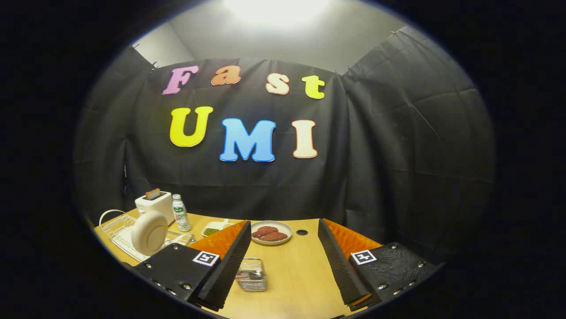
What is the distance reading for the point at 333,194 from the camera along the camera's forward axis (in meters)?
0.971

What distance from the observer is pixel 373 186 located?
0.796 m

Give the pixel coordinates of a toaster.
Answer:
(154,204)

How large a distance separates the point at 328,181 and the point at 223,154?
72.5 centimetres

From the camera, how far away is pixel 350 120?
0.991 metres

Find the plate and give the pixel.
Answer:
(149, 232)

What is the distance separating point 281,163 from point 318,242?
58.6 cm

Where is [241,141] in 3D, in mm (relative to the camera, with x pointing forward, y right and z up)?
(866, -282, 170)

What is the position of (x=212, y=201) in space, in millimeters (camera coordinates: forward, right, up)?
(823, -472, -270)

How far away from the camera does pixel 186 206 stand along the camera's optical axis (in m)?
0.770

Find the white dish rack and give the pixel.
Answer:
(117, 232)

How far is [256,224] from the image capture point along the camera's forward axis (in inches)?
24.95

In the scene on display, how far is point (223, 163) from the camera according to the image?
2.762 ft

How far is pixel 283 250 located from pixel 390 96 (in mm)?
1070

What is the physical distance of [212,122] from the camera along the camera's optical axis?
2.672 feet

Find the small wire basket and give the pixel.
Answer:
(251, 274)

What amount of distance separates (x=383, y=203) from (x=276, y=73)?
4.217ft

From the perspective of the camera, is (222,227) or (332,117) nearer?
(222,227)

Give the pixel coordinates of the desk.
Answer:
(300, 274)

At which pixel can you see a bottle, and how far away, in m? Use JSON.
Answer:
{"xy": [180, 215], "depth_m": 0.441}

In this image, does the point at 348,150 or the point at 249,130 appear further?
the point at 348,150

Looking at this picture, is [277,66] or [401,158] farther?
[277,66]

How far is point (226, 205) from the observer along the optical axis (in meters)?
0.846
